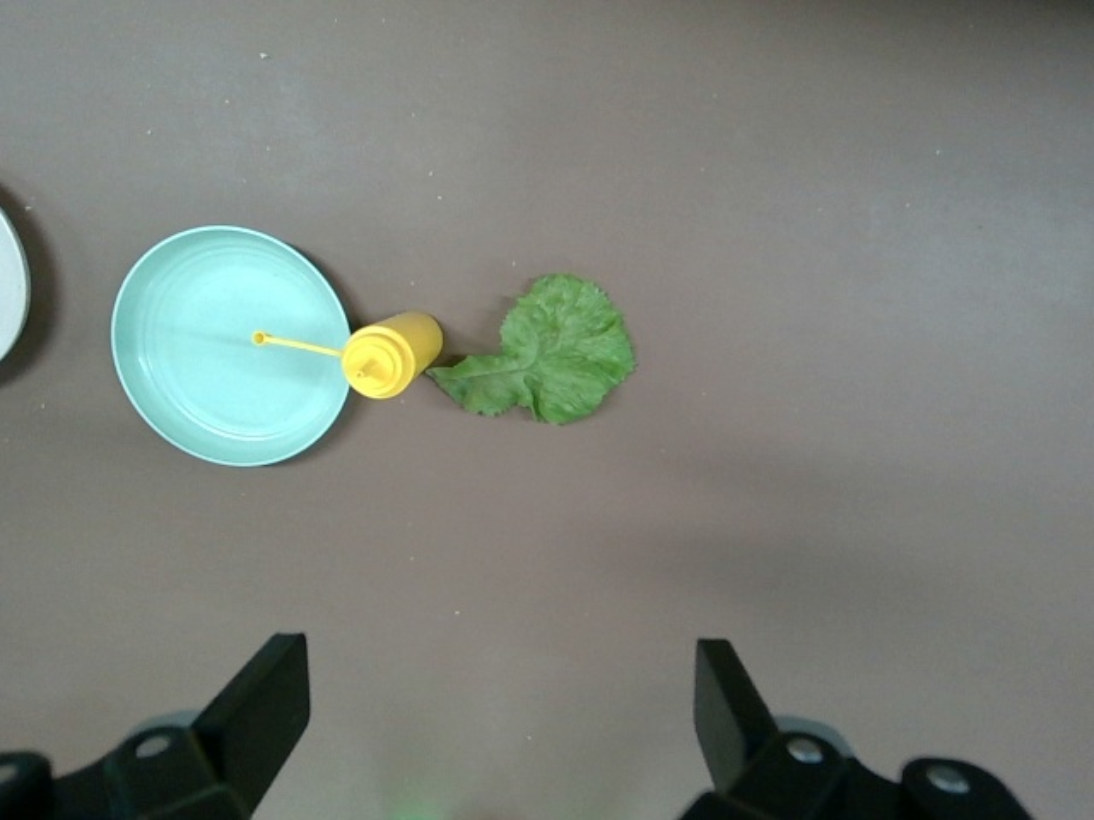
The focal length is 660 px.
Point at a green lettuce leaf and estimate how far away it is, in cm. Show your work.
Position in the image: (568, 351)
Edge pixels: (482, 414), (612, 306)
Span in the image = sqrt((612 - 482)^2 + (414 - 306)^2) = 169 px
Real span: about 14.2 cm
Depth = focal length * real span / span in the image = 660 * 14.2 / 169 = 55.5 cm
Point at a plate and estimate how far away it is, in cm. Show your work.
Position in the image: (236, 402)
Edge pixels: (229, 226), (229, 463)
Span in the image = 463 - 226 = 237 px
Real span: about 19.8 cm
Depth = focal length * real span / span in the image = 660 * 19.8 / 237 = 55.1 cm
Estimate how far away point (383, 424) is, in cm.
57.9
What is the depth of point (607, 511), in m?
0.593
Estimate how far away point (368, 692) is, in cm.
63.5
